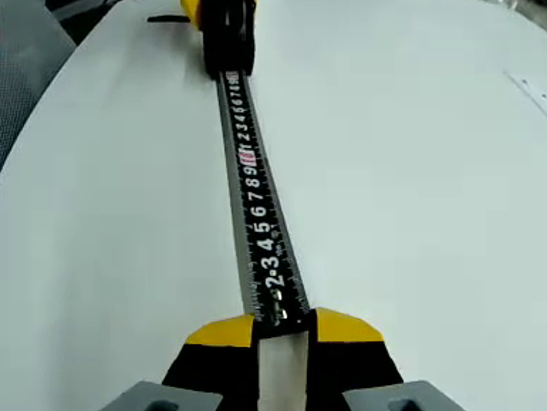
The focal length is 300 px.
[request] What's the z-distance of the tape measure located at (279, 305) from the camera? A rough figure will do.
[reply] Approximately 11cm.
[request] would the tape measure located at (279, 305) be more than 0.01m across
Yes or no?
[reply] yes
